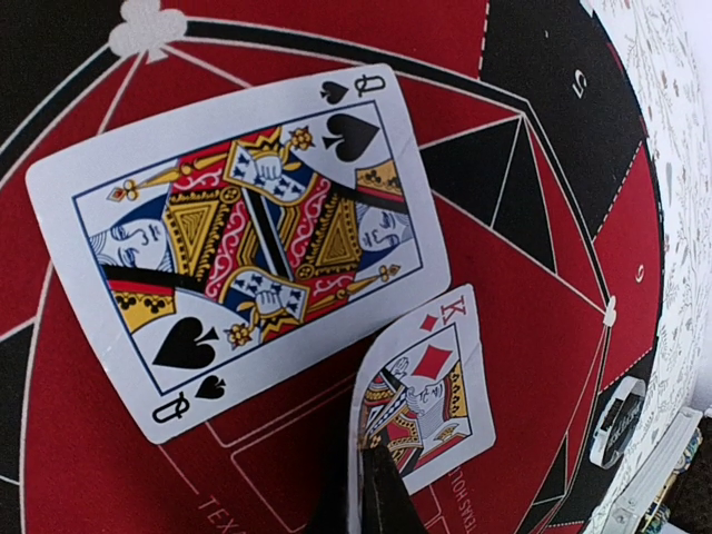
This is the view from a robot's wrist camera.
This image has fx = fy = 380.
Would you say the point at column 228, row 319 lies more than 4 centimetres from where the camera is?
Yes

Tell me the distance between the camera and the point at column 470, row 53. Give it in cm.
9.8 centimetres

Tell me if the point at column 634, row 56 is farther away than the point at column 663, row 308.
No

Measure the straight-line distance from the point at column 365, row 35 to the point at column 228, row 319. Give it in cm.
7.3 centimetres

